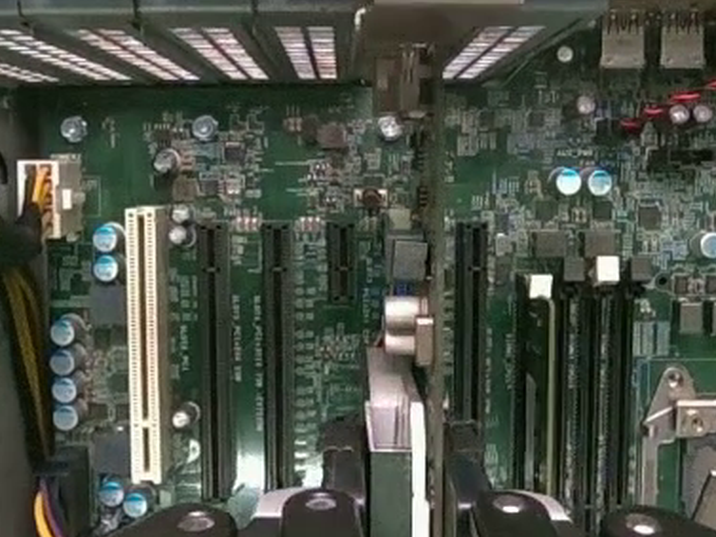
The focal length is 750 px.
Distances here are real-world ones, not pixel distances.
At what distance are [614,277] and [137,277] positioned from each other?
143 millimetres

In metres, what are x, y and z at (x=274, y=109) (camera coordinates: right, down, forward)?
(-0.026, -0.051, 0.234)

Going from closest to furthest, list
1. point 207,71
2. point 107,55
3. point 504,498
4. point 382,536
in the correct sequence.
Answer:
point 504,498 < point 382,536 < point 107,55 < point 207,71

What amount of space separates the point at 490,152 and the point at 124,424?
14.7 cm

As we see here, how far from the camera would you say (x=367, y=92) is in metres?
0.234

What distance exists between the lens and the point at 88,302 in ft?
0.782

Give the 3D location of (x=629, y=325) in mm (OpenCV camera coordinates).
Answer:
(86, 18, 238)

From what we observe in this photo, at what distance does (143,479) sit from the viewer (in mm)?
233

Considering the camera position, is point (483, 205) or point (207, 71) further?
point (483, 205)

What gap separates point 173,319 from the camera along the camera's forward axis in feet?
0.786

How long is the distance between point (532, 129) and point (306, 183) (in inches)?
2.90

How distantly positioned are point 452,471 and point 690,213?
0.503 feet

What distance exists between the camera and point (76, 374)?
240 millimetres

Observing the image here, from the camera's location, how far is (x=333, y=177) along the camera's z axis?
0.776 feet

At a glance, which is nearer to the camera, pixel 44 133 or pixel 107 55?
pixel 107 55

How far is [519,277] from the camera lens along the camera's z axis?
238 millimetres

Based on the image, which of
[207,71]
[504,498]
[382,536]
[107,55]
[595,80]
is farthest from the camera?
[595,80]

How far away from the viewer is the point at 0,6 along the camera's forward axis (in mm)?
125

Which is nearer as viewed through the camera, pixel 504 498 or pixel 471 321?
pixel 504 498

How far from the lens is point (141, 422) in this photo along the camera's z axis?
231mm

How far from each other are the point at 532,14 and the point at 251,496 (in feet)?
0.585

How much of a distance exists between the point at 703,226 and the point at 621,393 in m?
0.060

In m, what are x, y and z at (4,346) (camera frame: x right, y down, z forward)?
(-0.107, 0.024, 0.227)
